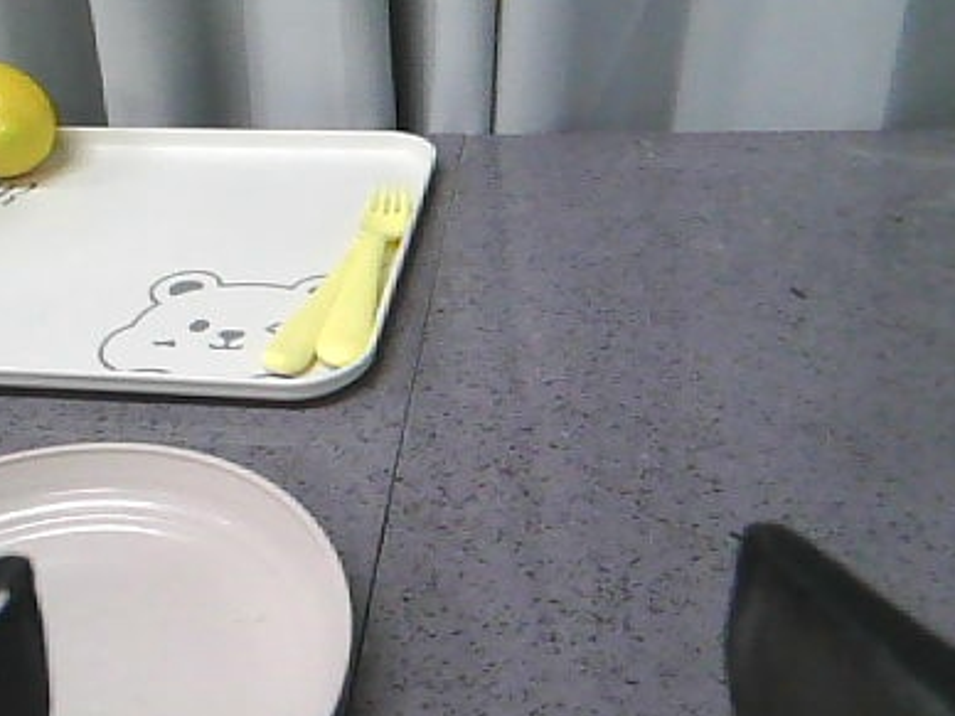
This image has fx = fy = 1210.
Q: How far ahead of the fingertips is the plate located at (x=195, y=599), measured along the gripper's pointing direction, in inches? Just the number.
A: 9.6
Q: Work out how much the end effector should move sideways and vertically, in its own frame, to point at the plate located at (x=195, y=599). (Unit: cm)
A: left 6.5 and down 16.4
